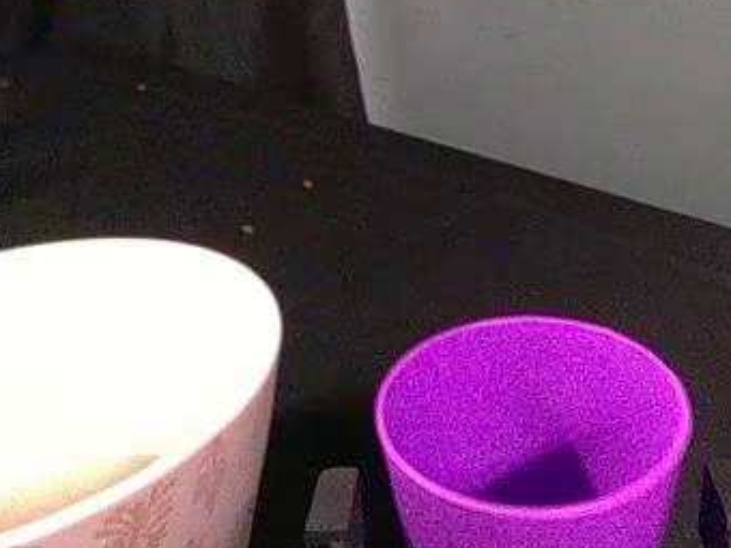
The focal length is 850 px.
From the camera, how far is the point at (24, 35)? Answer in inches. 33.9 inches
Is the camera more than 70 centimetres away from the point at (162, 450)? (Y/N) N
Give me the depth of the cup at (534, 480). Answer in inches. 8.6 inches
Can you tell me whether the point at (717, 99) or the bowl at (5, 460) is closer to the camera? the bowl at (5, 460)
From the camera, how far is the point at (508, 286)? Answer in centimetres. 38.3 centimetres
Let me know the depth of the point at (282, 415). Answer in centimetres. 34.2 centimetres
